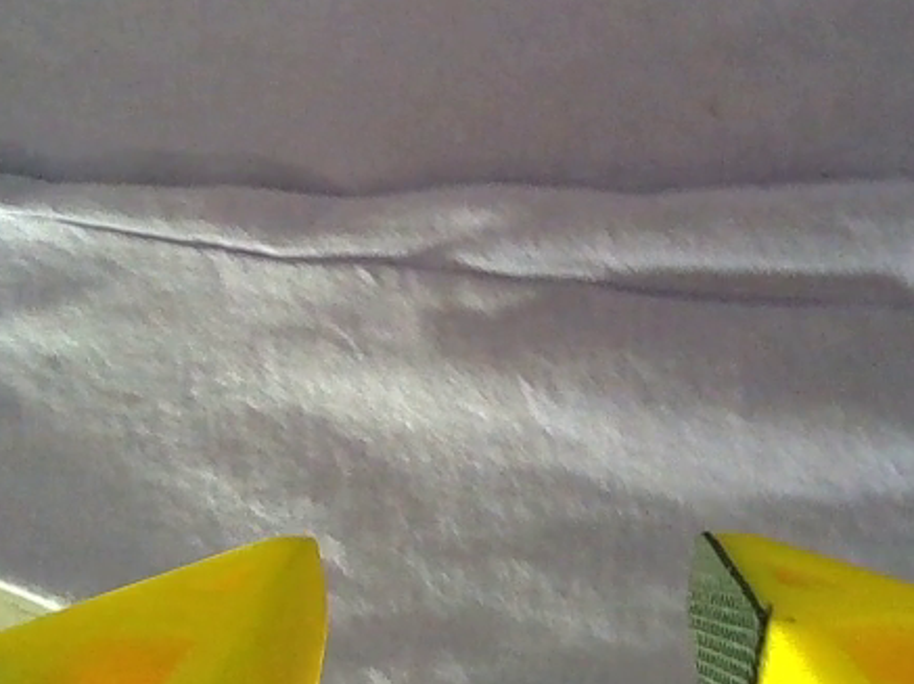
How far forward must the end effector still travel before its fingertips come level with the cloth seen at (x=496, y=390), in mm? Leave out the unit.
56

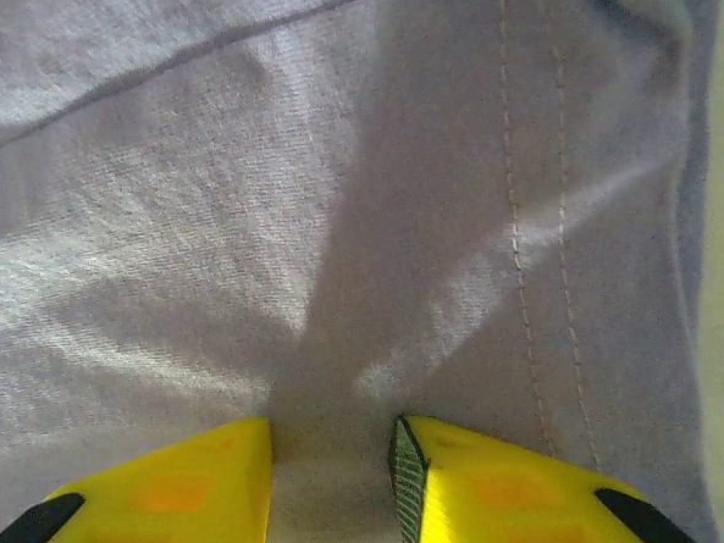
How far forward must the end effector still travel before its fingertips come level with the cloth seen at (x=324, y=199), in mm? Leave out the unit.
10

